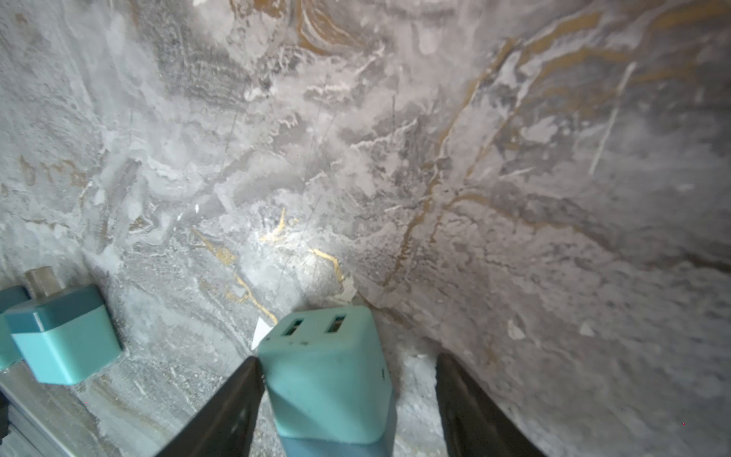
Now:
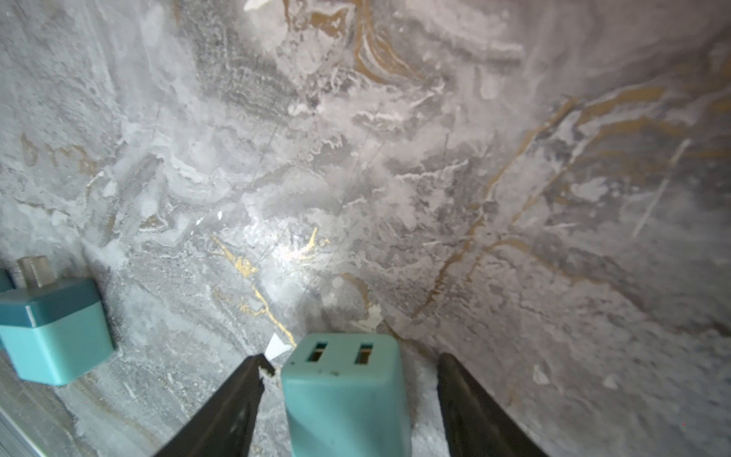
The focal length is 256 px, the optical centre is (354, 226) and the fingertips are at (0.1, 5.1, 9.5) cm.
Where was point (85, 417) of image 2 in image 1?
[105, 418]
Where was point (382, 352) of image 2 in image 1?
[353, 319]
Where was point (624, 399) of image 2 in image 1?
[603, 345]
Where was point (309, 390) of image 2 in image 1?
[284, 361]
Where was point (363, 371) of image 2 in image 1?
[333, 338]
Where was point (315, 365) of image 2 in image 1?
[289, 338]
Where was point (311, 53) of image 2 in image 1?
[258, 37]
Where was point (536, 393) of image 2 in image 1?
[514, 349]
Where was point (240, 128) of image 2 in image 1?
[204, 121]
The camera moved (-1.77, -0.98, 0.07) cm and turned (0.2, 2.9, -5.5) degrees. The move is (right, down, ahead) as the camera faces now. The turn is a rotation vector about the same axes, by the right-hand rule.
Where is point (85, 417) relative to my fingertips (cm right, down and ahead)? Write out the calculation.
Match in image 1: (105, 418)
Lens distortion: small
Corrected for the turn = (105, 418) rotated by (-0.2, -2.9, 5.5) degrees = (59, 403)
Shift in x = 59 - 85 = -26 px
Pixels from centre = 59 - 354 = -295 px
Depth = (focal length · move right - pixels from centre · move ahead) / shift = (256 · (-1.77) - (-295) · 0.07) / (-26) = (-453.12 - (-20.65)) / (-26) = -432.47 / (-26) = 16.6 cm
Right of the camera ≈ -17.5 cm
Down from the camera ≈ 11.7 cm
Offset = (right, down, depth) - fingertips = (-17.5, 11.7, 16.6) - (0.1, 5.1, 9.5) = (-17.6, 6.6, 7.1) cm
Is that point where the fingertips would close? no
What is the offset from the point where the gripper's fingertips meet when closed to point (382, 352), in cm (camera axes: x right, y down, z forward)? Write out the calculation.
Match in image 1: (353, 319)
Lens distortion: small
Corrected for the turn = (353, 319) rotated by (-0.2, -2.9, 5.5) degrees = (331, 319)
Shift in x = 331 - 382 = -51 px
Pixels from centre = 331 - 354 = -23 px
Depth = (focal length · move right - pixels from centre · move ahead) / shift = (256 · (-1.77) - (-23) · 0.07) / (-51) = (-453.12 - (-1.61)) / (-51) = -451.51 / (-51) = 8.9 cm
Right of the camera ≈ 1.0 cm
Down from the camera ≈ 4.1 cm
Offset = (right, down, depth) - fingertips = (1.0, 4.1, 8.9) - (0.1, 5.1, 9.5) = (0.9, -1.0, -0.6) cm
Is that point where the fingertips would close? maybe
